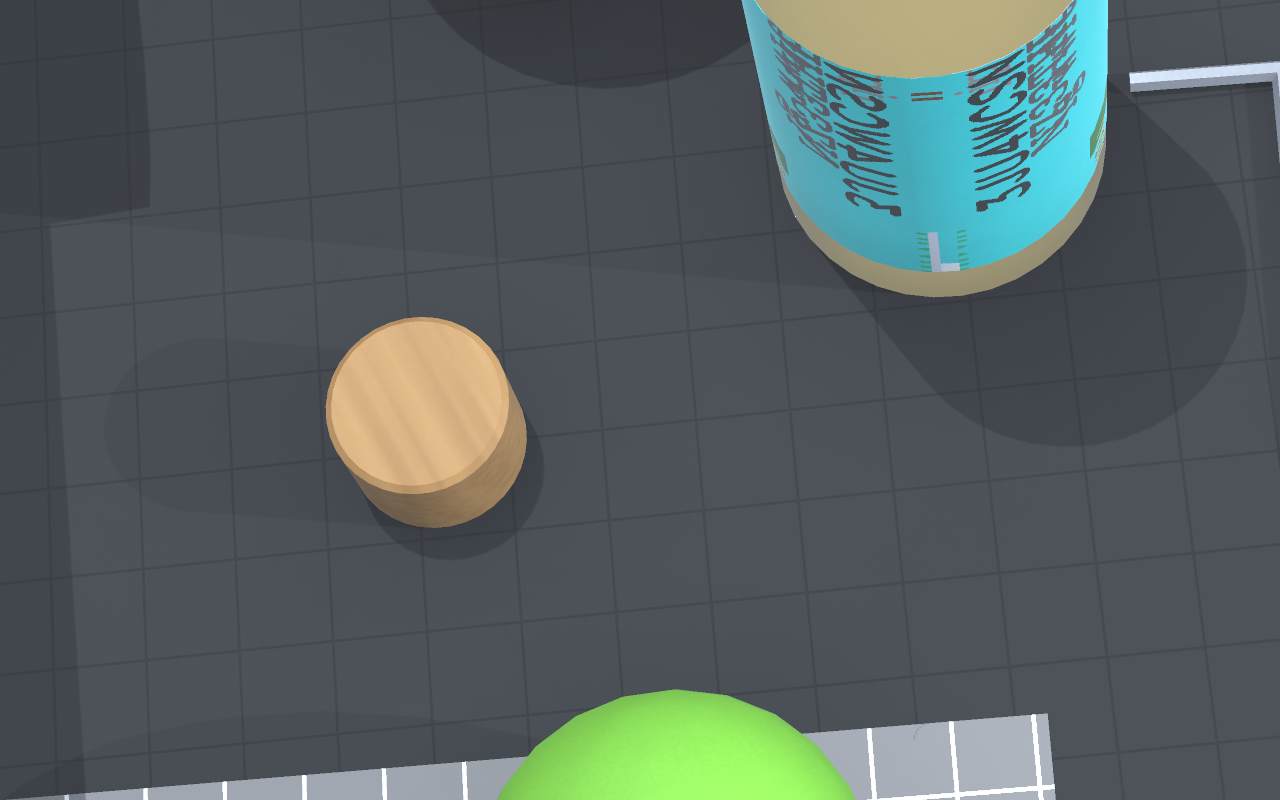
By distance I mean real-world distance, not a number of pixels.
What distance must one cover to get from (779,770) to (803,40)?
12.7 cm

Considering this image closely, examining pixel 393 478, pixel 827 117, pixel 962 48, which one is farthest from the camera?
pixel 393 478

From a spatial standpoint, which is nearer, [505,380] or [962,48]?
[962,48]

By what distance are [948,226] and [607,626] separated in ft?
0.335

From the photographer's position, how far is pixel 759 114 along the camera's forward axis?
75.2 cm

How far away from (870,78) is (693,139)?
12.3cm

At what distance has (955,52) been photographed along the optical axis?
0.621 meters

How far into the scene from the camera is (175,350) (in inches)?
29.56

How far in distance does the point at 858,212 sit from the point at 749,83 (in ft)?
0.209

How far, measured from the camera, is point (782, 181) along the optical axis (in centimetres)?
74.0

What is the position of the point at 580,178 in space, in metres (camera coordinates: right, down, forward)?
(-0.012, -0.044, 0.752)

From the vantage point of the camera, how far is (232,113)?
0.765 m

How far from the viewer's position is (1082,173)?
71.3 centimetres

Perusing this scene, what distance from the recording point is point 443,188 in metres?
0.755

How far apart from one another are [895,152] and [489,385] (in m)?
0.098

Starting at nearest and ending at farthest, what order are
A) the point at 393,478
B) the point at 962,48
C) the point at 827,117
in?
the point at 962,48
the point at 827,117
the point at 393,478

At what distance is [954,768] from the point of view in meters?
0.707

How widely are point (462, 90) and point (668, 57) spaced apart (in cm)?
4.2

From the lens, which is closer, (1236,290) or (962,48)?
(962,48)

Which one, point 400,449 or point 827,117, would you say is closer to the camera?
point 827,117

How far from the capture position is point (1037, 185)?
69.4cm

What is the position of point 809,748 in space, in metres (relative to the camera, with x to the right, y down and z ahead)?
(0.030, 0.062, 0.665)

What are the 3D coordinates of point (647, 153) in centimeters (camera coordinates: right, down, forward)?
(0.2, -4.9, 75.2)
